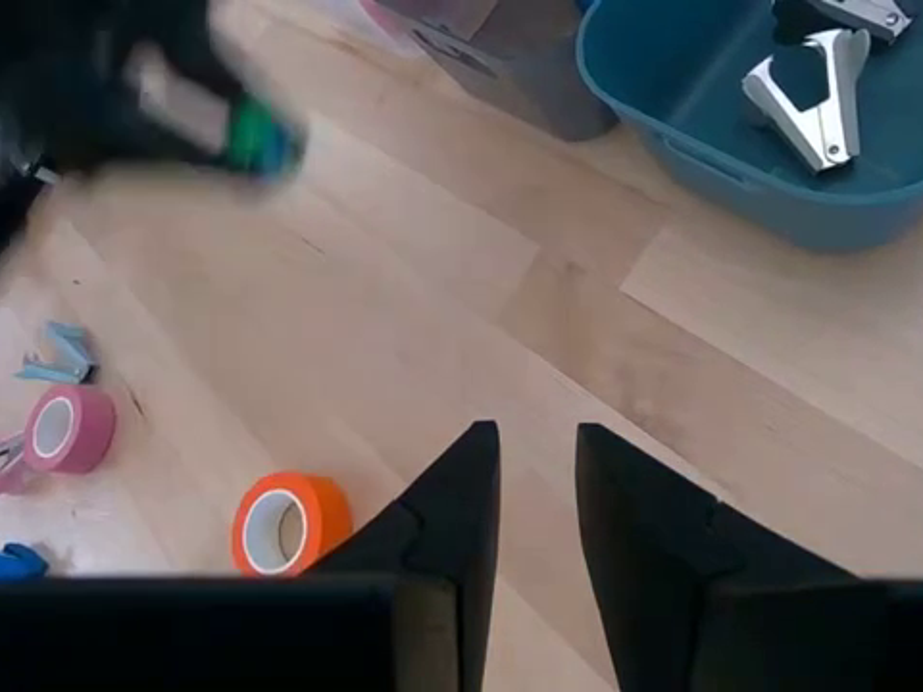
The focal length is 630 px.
[INFO] the orange tape roll seen at (287, 493) left-right relation to gripper: left
[INFO] fingertip distance (the teal bin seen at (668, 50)): 9.5 inches
[INFO] sensor-to-orange tape roll seen at (287, 493) distance: 12.8 inches
